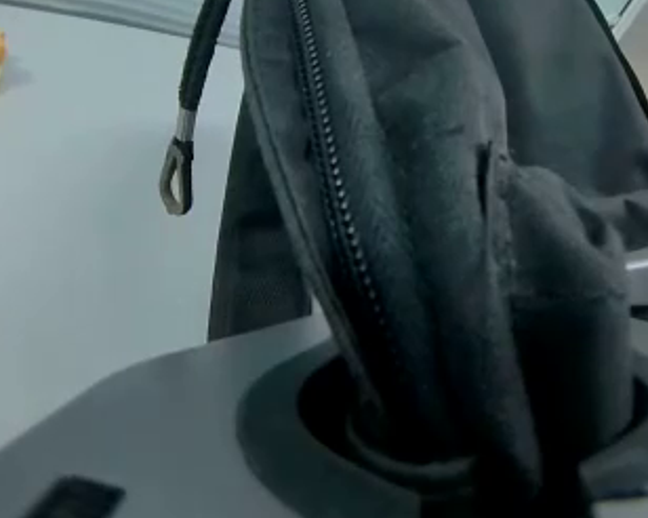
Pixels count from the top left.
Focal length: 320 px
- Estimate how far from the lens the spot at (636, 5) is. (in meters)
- roughly 0.905 m
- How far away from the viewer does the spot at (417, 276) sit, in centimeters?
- roughly 7.6 cm
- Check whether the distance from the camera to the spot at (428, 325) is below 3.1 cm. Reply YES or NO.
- NO
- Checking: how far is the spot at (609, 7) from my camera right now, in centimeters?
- roughly 92.6 cm
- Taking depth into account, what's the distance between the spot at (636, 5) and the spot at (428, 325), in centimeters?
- roughly 262.7 cm
